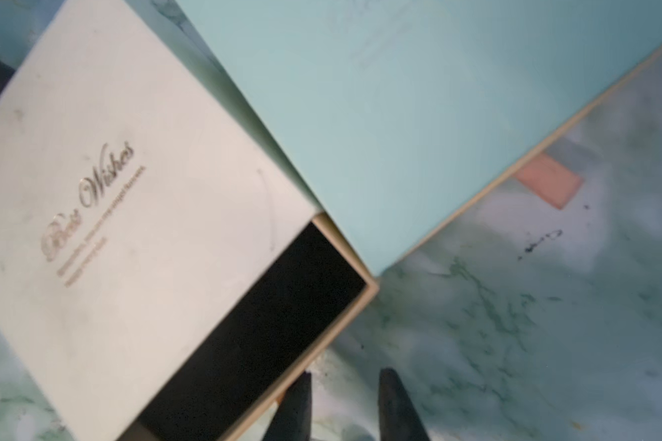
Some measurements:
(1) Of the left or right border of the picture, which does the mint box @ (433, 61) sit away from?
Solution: Left
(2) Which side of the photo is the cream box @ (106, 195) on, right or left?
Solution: Left
